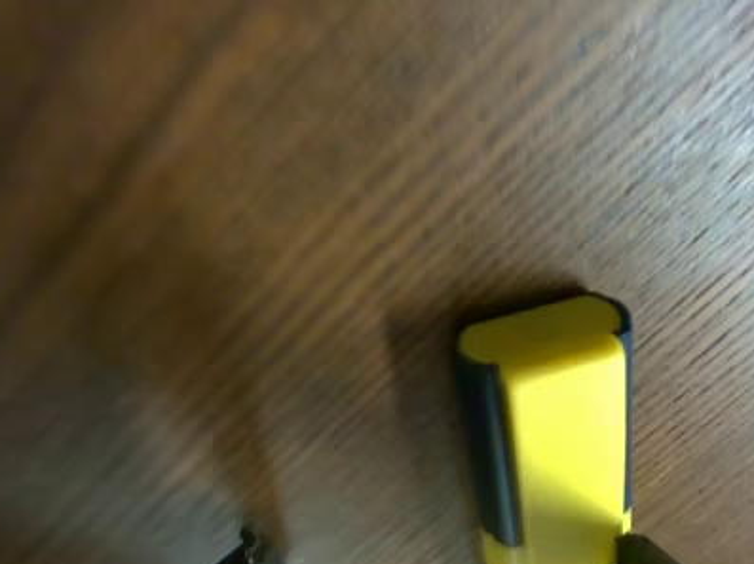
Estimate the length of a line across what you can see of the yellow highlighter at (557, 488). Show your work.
Physical span: about 2.2 cm
Endpoints: (474, 490), (628, 488)
Apparent span = sqrt((628 - 474)^2 + (490 - 488)^2) = 154 px
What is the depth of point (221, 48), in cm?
6.2
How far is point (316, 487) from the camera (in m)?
0.09
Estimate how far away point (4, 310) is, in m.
0.07
